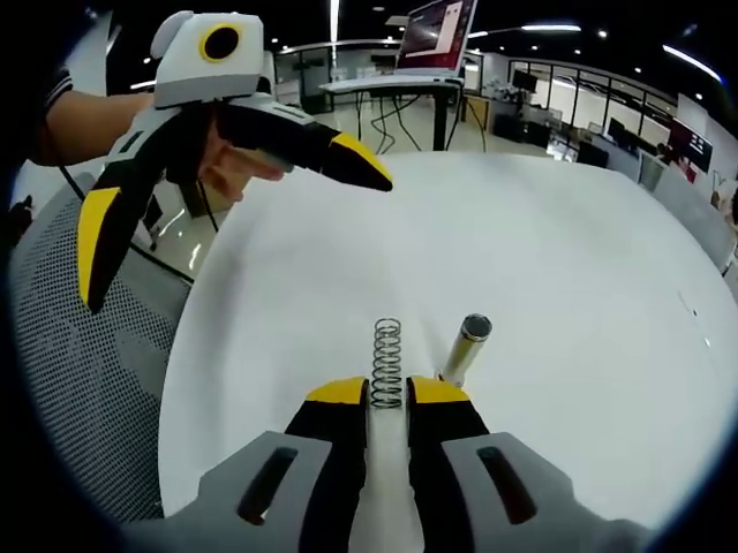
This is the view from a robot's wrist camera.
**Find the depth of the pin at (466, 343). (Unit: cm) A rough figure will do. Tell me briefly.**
Maybe 8 cm.

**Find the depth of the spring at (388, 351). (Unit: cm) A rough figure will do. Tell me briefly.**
Maybe 14 cm.

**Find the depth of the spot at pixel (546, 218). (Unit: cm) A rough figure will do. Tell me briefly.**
Maybe 25 cm.

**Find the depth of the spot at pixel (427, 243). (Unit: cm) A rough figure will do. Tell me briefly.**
Maybe 21 cm.

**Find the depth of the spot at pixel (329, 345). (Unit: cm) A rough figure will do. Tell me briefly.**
Maybe 14 cm.

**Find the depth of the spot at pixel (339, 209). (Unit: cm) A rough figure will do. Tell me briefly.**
Maybe 27 cm.

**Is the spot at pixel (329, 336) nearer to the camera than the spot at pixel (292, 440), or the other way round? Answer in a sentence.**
It looks like the spot at pixel (292, 440) is nearer.

